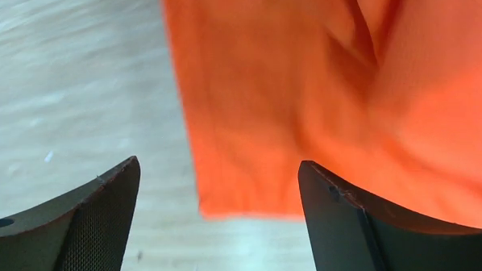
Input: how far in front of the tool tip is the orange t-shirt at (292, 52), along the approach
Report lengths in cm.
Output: 3.5
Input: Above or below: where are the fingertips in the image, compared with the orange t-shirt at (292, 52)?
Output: below
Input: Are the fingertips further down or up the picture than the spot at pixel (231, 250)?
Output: up
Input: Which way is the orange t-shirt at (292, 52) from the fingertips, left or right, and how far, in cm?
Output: right 3.3
